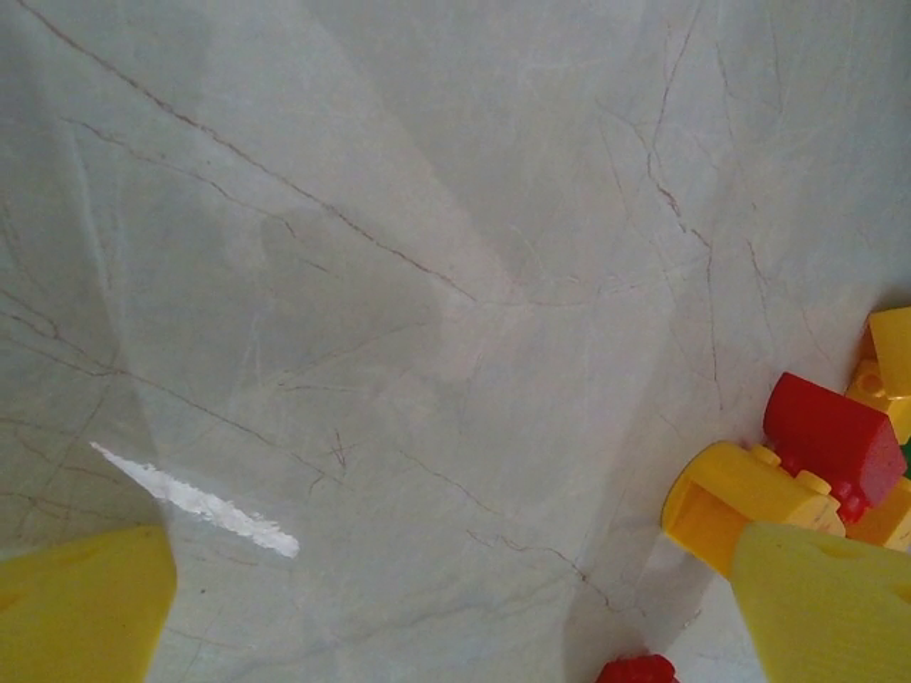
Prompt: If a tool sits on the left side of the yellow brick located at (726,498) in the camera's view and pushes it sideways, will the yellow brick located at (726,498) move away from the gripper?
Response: yes

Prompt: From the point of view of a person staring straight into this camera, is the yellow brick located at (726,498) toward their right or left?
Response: left

